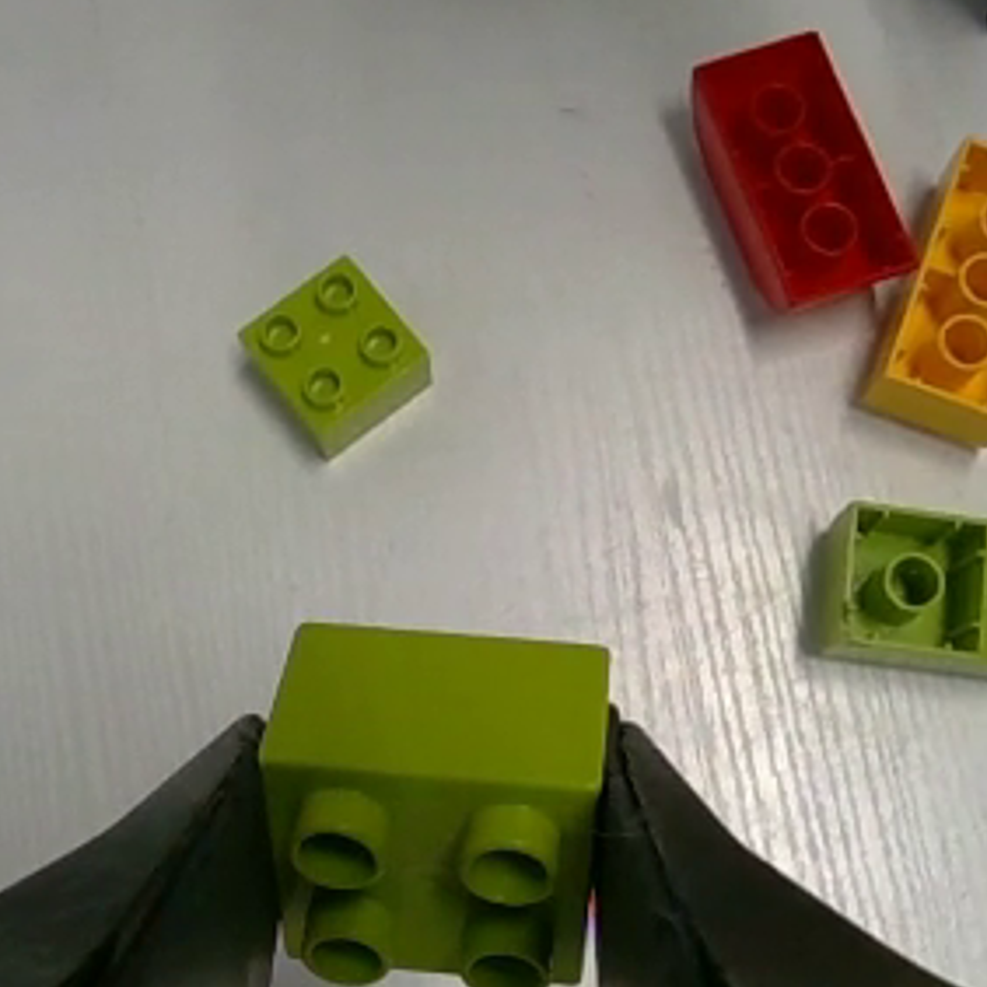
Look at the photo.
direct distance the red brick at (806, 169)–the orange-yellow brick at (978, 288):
1.9 inches.
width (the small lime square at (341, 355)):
1.4 inches.
